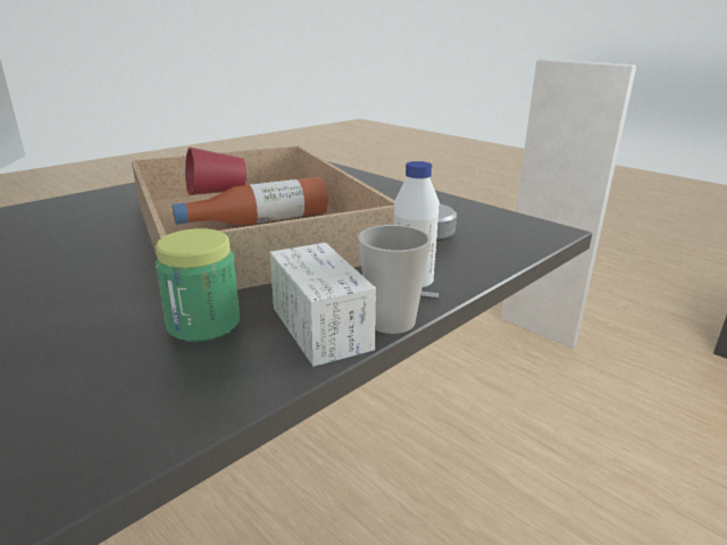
* **the cup located at x=394, y=273 range from camera:** 51.4 cm.
* **the box located at x=323, y=302 depth:** 47.5 cm.
* **the jar located at x=198, y=284 depth value:** 50.2 cm.
* **point x=283, y=405 z distance from camera:** 44.9 cm.
* **spatial distance point x=273, y=315 to the cup located at x=394, y=273:** 15.4 cm.
* **point x=200, y=191 depth from viewpoint:** 79.9 cm.
